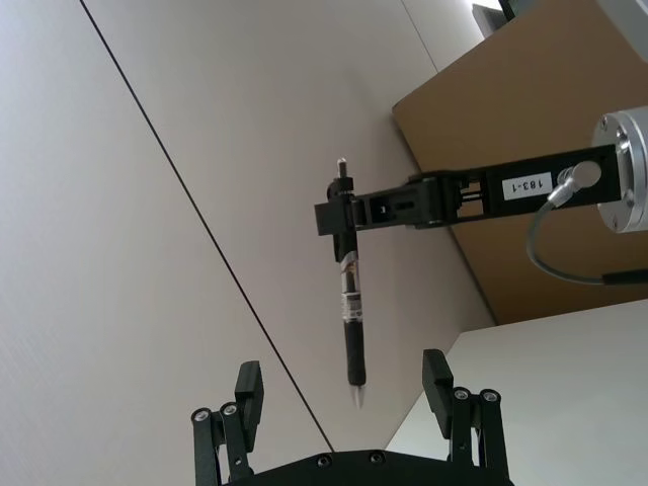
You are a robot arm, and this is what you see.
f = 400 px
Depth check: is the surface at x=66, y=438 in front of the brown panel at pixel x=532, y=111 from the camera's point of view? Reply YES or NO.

YES

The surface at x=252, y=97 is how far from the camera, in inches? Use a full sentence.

The estimated depth of the surface at x=252, y=97 from the camera is 25.3 in.

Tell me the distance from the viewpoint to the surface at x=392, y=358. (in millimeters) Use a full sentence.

The z-distance from the camera to the surface at x=392, y=358 is 675 mm.

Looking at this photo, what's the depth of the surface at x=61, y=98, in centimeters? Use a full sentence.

Along the camera's viewing axis, the surface at x=61, y=98 is 44.6 cm out.

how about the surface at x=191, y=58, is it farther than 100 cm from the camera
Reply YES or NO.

NO

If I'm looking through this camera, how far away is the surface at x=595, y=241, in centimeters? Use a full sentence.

In camera coordinates, the surface at x=595, y=241 has a depth of 73.7 cm.

